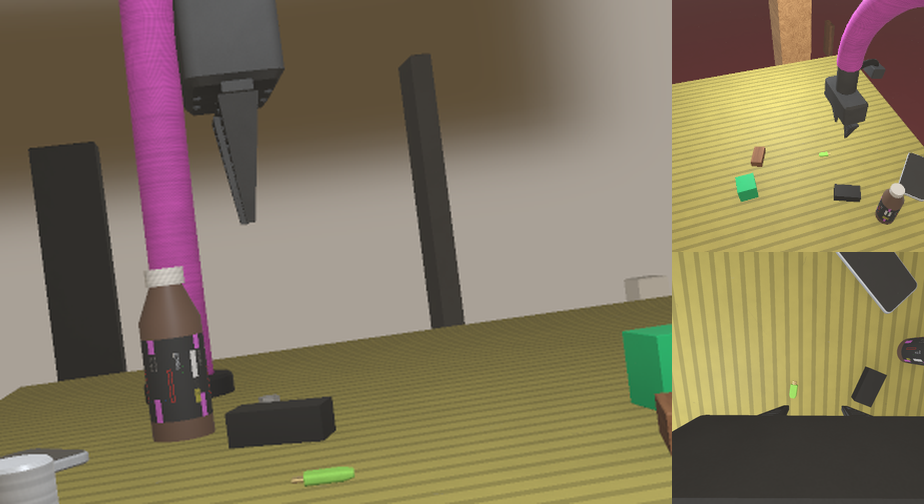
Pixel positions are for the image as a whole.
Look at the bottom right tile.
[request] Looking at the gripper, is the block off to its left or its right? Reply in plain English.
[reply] Right, I think.
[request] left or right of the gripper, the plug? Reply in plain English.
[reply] Left, I think.
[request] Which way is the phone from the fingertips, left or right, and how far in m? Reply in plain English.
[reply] It comes to 0.115 metres right.
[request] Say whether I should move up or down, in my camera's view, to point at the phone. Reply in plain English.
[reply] Needs to go up.
